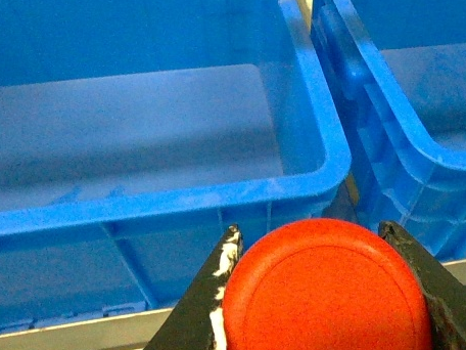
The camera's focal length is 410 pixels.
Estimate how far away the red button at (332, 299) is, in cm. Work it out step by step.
Real span ≈ 3.4 cm
Edges: (224, 299), (423, 299)
Span in the image = 423 - 224 = 199 px
Depth = focal length * real span / span in the image = 410 * 3.4 / 199 = 7.0 cm
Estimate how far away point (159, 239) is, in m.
0.25
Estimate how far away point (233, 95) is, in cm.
49.9
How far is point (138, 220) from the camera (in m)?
0.23
